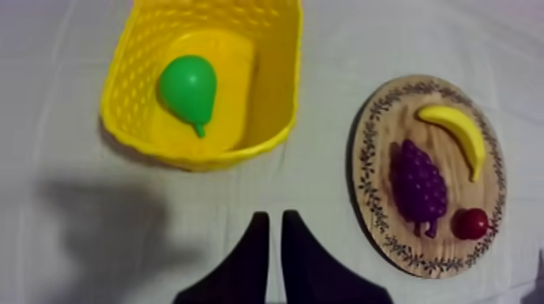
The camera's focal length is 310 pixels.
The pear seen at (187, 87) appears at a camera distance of 34.0 cm.
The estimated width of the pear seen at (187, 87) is 6.7 cm.
